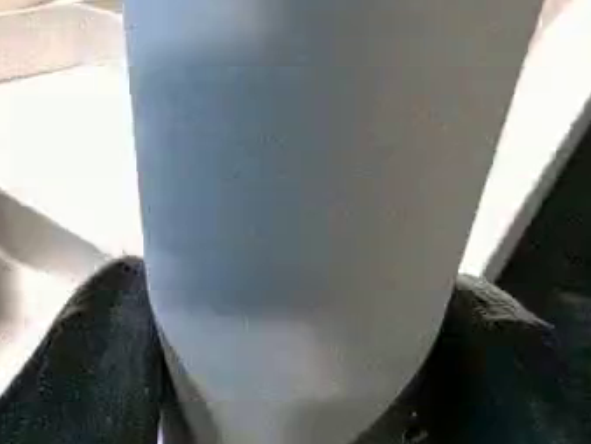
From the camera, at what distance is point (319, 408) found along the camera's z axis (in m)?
0.085

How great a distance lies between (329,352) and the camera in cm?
7.9

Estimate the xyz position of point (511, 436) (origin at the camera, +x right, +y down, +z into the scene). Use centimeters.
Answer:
(2.3, 2.3, 7.6)

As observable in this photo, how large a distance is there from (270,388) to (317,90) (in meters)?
0.039

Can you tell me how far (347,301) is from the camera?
75 millimetres

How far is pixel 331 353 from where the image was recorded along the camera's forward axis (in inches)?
3.13

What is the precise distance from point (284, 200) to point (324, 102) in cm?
1.1

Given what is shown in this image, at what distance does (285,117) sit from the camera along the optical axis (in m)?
0.062

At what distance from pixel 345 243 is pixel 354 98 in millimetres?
16

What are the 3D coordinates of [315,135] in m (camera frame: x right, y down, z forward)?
(0.002, -0.008, 0.063)

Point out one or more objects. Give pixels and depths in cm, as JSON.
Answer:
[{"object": "tube", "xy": [287, 166], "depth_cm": 6.5}]

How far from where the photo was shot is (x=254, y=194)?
0.221ft

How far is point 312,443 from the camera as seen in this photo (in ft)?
0.290

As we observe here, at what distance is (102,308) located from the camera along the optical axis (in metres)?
0.084
